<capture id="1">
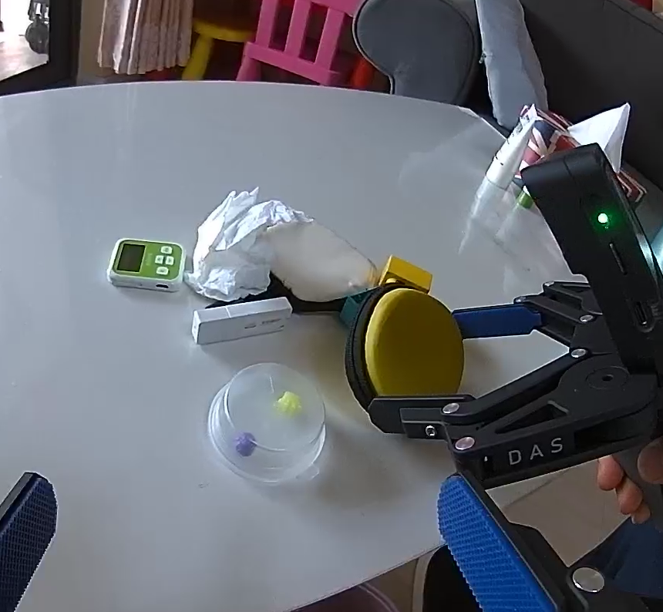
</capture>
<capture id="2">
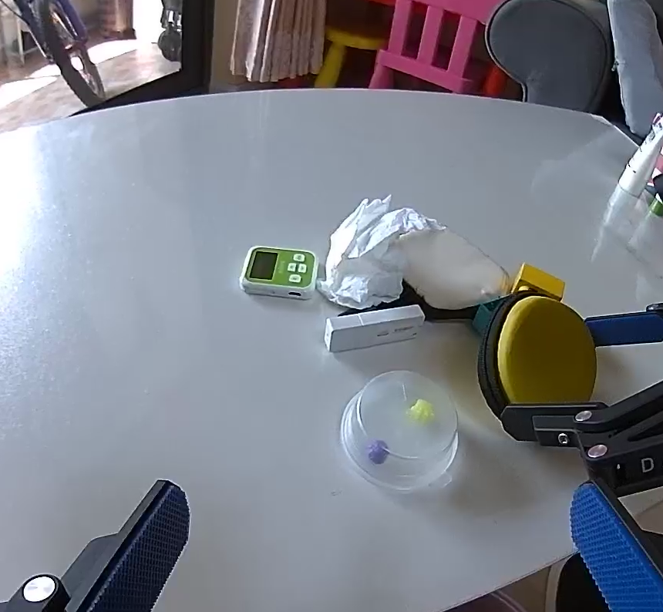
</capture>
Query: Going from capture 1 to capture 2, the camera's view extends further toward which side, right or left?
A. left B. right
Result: A. left
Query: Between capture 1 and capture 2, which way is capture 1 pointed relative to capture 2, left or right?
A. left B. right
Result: B. right
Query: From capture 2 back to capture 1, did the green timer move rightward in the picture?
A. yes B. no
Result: B. no
